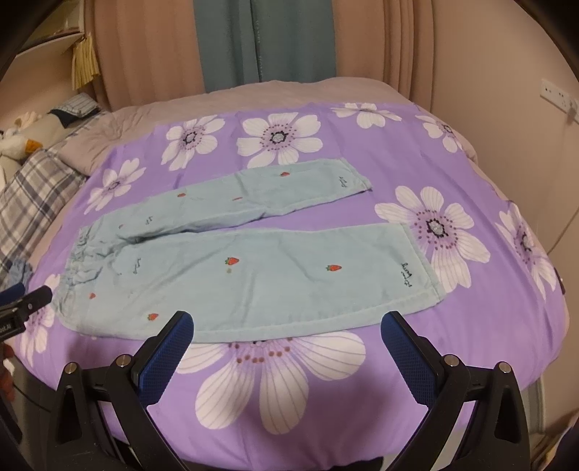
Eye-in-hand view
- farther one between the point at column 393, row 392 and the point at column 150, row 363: point at column 393, row 392
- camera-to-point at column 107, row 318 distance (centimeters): 24.3
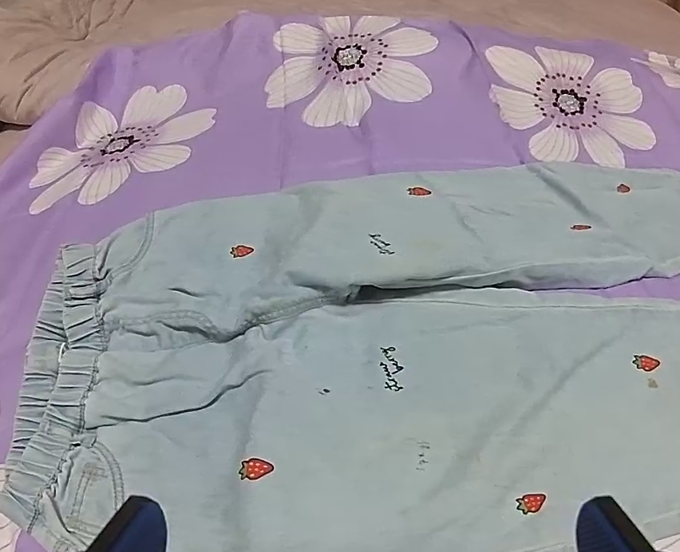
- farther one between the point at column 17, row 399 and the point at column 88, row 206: point at column 88, row 206
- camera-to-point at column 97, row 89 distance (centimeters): 58.3
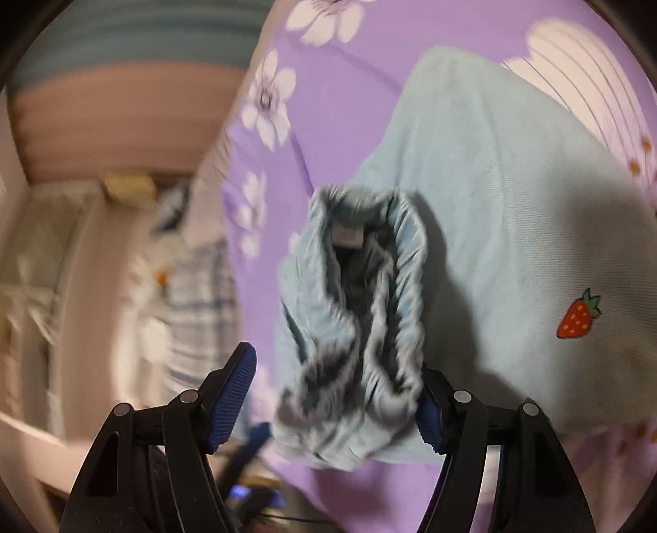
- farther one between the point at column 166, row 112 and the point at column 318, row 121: point at column 166, row 112
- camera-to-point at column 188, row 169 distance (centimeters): 129.5
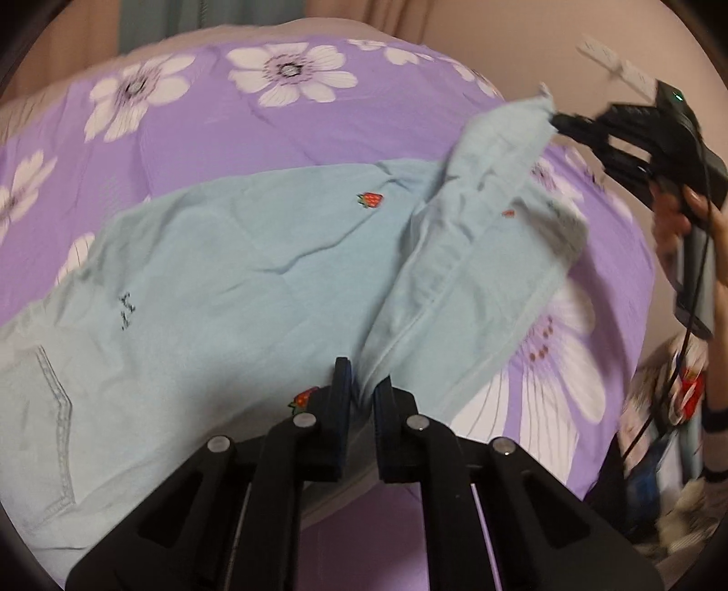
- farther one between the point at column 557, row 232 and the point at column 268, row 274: point at column 557, row 232
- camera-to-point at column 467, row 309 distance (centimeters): 15.7
